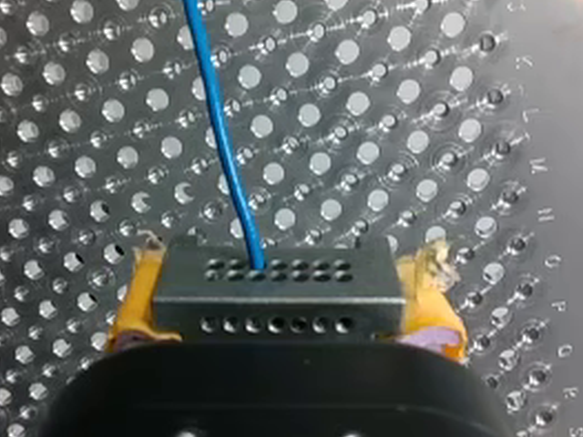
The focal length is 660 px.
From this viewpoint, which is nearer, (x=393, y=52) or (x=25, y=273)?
(x=393, y=52)

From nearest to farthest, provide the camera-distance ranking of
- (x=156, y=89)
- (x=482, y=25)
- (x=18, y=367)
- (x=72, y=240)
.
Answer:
(x=482, y=25), (x=156, y=89), (x=72, y=240), (x=18, y=367)

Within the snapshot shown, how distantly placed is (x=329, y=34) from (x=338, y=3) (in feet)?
0.038

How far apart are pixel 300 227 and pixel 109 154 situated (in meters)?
0.087

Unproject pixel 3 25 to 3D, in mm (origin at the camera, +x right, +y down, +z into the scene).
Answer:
(-118, -79, 273)

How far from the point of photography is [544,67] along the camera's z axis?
251 mm

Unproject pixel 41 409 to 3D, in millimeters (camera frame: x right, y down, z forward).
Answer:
(-123, 93, 321)

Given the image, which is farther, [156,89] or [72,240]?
[72,240]

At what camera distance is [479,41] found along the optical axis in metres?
0.251

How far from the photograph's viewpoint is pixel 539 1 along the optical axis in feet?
0.804

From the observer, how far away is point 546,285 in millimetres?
274

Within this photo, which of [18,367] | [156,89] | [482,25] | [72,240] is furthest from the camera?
[18,367]

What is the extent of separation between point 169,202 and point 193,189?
1.2 centimetres

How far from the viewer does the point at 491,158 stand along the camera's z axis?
26.2 cm

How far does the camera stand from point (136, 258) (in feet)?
0.962

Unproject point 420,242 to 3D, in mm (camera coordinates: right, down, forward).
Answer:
(53, 10, 275)

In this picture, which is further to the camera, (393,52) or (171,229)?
(171,229)

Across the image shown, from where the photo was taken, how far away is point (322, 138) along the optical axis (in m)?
0.268

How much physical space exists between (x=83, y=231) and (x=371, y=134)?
0.437 feet

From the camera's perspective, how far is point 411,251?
0.910 feet

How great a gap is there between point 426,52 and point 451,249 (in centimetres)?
7.9

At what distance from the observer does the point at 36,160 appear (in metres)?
0.287

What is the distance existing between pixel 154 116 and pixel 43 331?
0.119 meters
